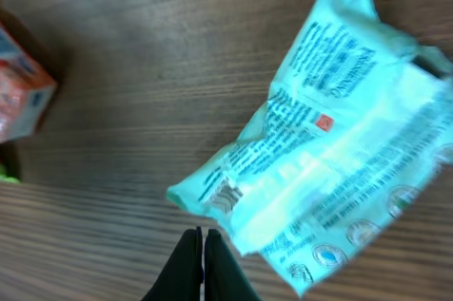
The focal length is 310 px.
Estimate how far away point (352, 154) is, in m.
0.11
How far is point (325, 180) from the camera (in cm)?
11.5
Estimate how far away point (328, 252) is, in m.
0.12
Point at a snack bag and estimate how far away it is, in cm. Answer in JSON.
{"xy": [371, 116], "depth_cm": 10.3}
